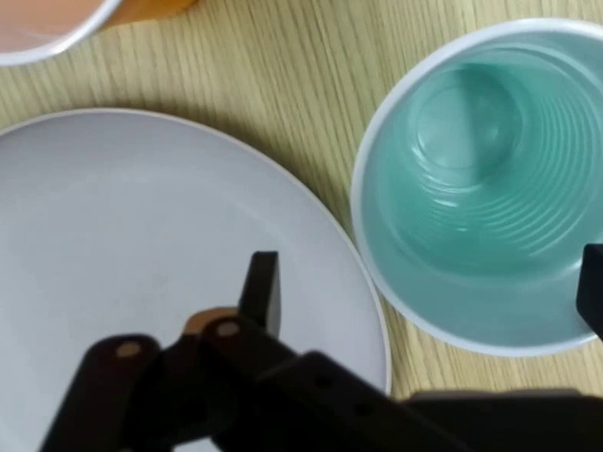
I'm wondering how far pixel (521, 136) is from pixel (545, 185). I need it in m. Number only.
0.034

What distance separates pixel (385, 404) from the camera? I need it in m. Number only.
0.088

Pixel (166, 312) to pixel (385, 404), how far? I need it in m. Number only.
0.225

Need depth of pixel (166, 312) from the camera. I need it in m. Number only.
0.297

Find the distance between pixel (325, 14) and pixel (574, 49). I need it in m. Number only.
0.118

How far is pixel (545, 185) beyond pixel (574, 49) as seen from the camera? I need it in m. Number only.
0.058

